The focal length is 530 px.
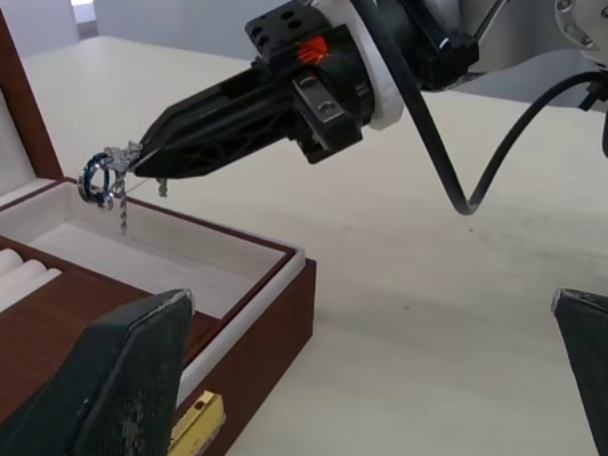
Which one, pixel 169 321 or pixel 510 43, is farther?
pixel 510 43

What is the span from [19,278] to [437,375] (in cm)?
20.6

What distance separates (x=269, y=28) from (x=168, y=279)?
0.445 ft

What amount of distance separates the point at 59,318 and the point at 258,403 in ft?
0.313

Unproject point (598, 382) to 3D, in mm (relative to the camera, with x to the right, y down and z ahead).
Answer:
(48, 25, 83)

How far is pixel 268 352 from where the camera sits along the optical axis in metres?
0.241

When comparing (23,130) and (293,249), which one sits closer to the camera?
(293,249)

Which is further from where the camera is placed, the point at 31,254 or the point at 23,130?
the point at 23,130

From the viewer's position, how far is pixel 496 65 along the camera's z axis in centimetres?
22.9

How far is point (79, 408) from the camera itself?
0.200 ft

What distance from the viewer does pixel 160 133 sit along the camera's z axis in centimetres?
22.8

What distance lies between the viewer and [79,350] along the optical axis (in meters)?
0.072

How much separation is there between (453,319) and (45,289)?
0.702 ft

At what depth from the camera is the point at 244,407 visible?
23.2cm

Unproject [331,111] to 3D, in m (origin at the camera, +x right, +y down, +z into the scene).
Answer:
(0.011, -0.044, 0.200)

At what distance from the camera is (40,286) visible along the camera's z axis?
9.25 inches

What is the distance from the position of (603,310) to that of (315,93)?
14.4 cm

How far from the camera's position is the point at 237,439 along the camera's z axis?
9.17 inches

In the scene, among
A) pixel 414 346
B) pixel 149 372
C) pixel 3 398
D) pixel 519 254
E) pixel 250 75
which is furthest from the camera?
pixel 519 254

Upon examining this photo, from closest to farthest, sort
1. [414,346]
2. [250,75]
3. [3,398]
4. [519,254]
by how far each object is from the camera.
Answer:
[3,398], [250,75], [414,346], [519,254]

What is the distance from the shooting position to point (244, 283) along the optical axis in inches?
10.72

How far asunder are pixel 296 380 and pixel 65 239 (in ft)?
0.516

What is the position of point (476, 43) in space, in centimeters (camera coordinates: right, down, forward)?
(7.0, -7.5, 21.4)
